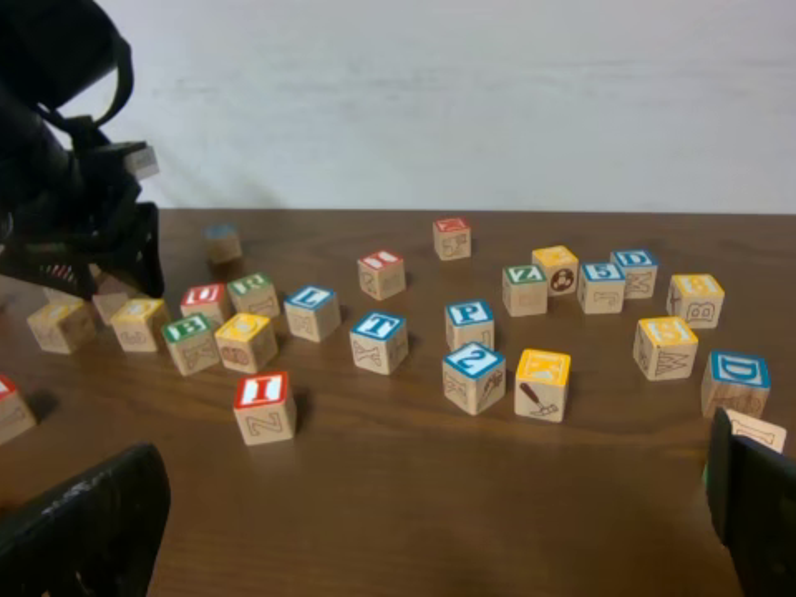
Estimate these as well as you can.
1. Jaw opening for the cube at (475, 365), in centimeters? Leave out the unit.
3.9
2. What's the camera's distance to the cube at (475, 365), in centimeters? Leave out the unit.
33.6
